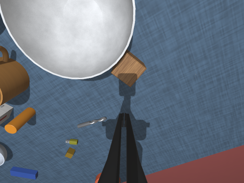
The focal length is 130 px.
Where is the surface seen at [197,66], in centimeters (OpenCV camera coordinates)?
(17.0, -5.7, 29.8)

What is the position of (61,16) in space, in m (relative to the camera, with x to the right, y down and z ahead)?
(-0.117, -0.146, 0.256)

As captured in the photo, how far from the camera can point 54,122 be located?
37.4 cm

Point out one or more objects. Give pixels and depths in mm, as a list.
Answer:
- cube [128,68]: 253 mm
- cylinder [20,120]: 309 mm
- block [24,172]: 449 mm
- plug [72,141]: 388 mm
- bowl [71,33]: 270 mm

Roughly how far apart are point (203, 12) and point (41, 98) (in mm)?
409

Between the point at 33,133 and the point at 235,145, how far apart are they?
601mm

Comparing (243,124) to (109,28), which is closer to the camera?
(109,28)

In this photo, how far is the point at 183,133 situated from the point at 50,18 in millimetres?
425

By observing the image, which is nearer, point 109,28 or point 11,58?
point 109,28

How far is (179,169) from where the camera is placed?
4.671ft

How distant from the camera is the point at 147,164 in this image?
440mm

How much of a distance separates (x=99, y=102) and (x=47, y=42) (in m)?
0.174

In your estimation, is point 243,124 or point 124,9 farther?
point 243,124

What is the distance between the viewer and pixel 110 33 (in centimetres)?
26.0

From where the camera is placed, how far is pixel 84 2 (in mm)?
247

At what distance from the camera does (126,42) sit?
0.211 metres

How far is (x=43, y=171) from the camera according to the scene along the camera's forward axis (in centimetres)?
46.7

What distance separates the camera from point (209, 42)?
0.276m
